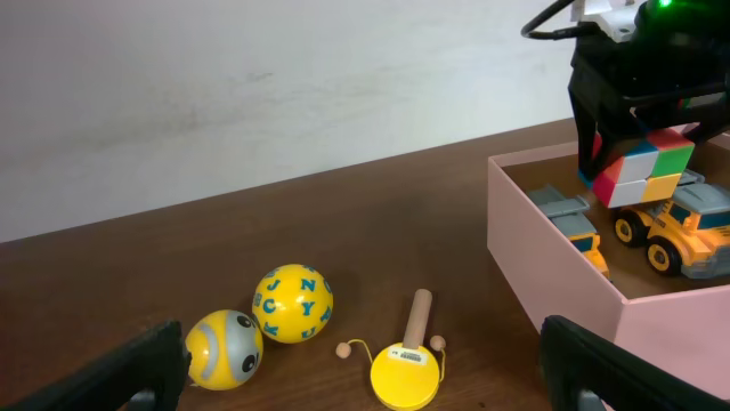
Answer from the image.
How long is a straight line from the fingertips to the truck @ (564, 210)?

Around 0.253 meters

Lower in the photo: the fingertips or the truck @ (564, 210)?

The fingertips

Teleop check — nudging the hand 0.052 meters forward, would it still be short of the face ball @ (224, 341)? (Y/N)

Y

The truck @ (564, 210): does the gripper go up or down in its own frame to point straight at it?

Down

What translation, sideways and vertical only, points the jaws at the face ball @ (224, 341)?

Left by 0.100 meters, down by 0.129 meters

